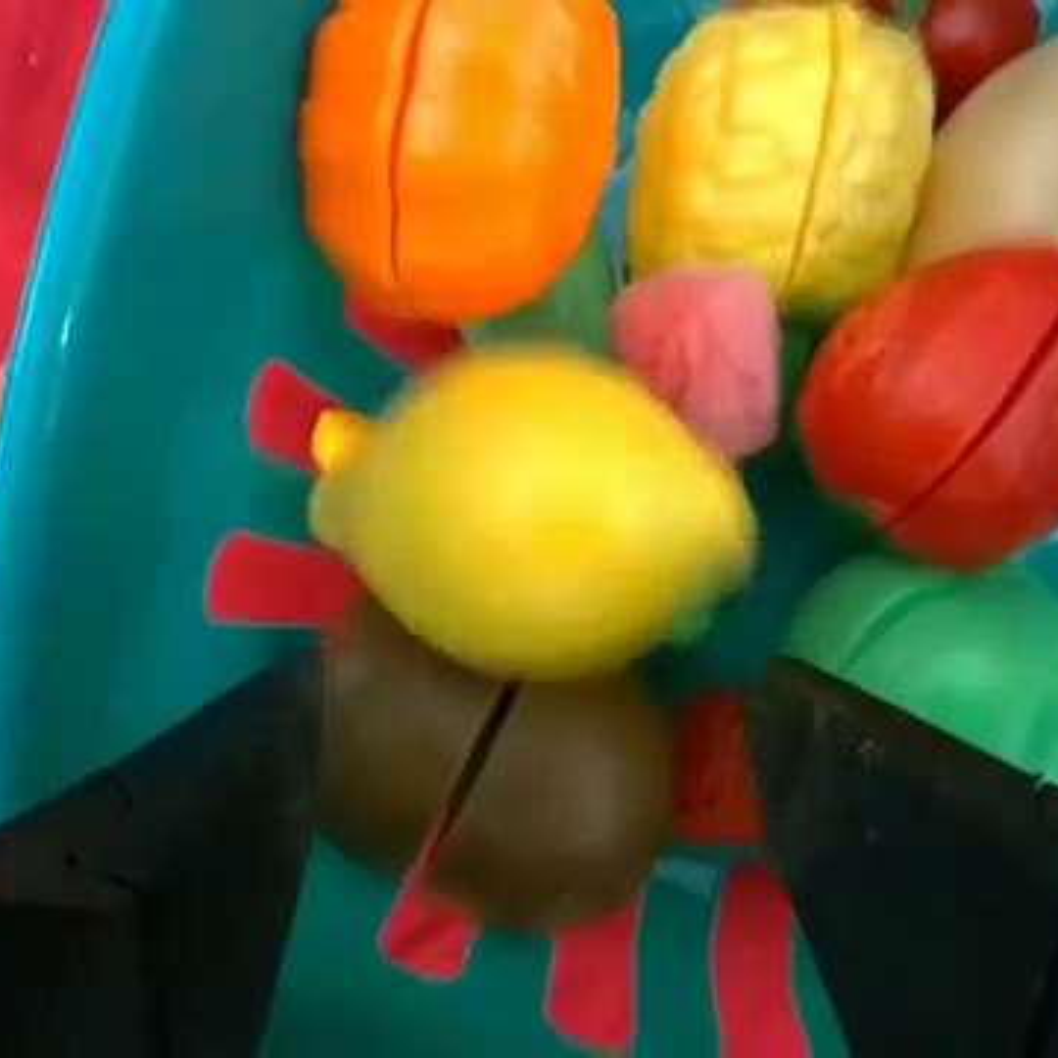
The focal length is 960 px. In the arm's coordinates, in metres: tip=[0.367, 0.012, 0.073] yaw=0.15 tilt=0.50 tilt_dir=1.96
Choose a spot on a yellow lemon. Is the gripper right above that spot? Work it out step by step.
Yellow lemon: at (524, 515)
Going straight down, the gripper lands at: (544, 699)
Gap right in the picture ≈ -0.002 m
Gap up in the picture ≈ 0.023 m
Picture right, in the arm's axes = (cos(yaw), sin(yaw)) = (cos(0.15), sin(0.15)) = (0.989, 0.149)
Picture up, in the arm's axes = (-sin(yaw), cos(yaw)) = (-0.149, 0.989)
Move = gap right * picture right + gap up * picture up = -0.002 * (0.989, 0.149) + 0.023 * (-0.149, 0.989) = (-0.005, 0.022) m
Goal = tip + move = (0.367, 0.012) + (-0.005, 0.022) = (0.362, 0.034) m
Distance to move = sqrt((-0.005)^2 + 0.022^2) = 0.023 m
Lined up (within 0.02 m)? 0.023 >= 0.02, so no
